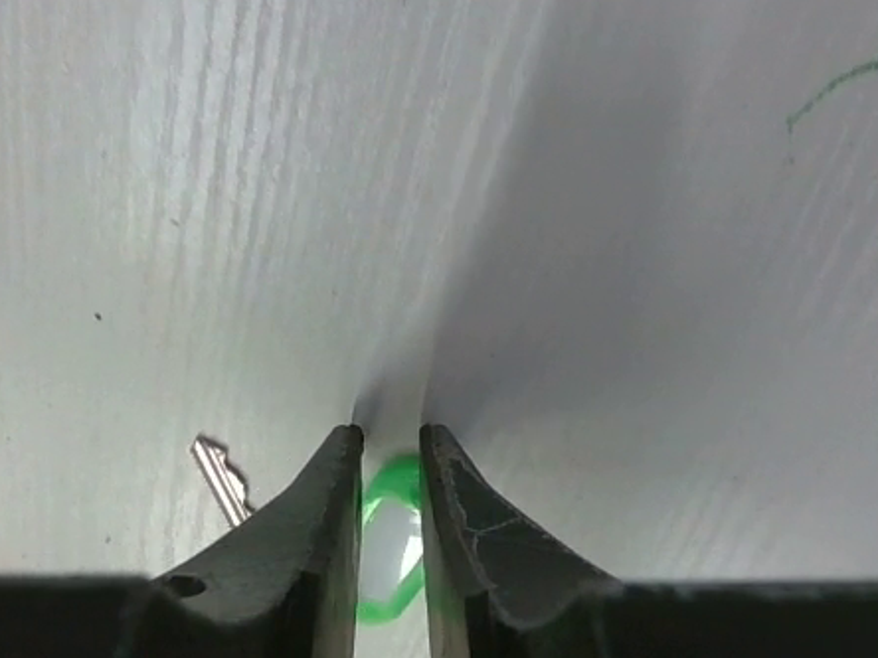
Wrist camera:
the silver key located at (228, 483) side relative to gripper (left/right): Left.
